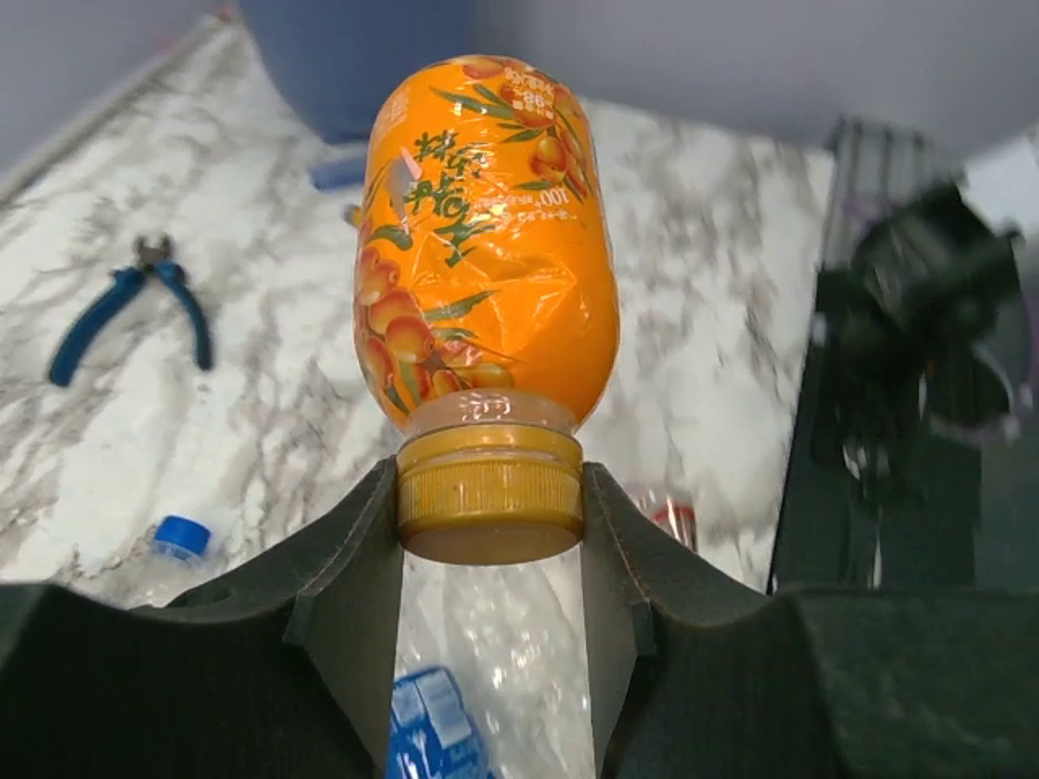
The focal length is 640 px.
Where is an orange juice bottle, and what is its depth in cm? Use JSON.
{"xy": [484, 288], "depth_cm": 13.4}
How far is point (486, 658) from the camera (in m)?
0.373
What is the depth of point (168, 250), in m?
0.528
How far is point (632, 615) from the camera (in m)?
0.064
